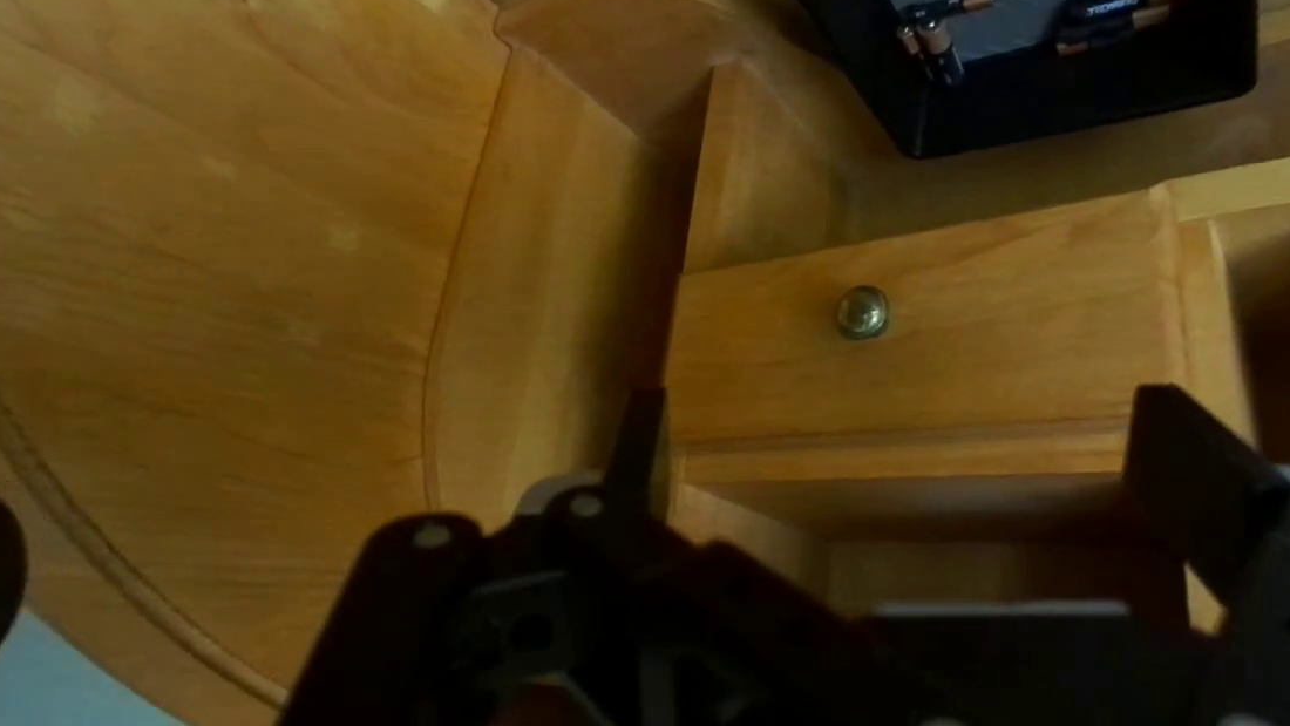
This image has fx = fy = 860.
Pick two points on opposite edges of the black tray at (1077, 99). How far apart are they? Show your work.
Real size ≈ 18.3 cm
Edge pixels: (812, 20), (1257, 20)
Size in pixels = 1257 - 812 = 445 px
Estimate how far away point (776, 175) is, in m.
0.48
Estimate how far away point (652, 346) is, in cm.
52.5
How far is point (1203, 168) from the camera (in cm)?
44.0
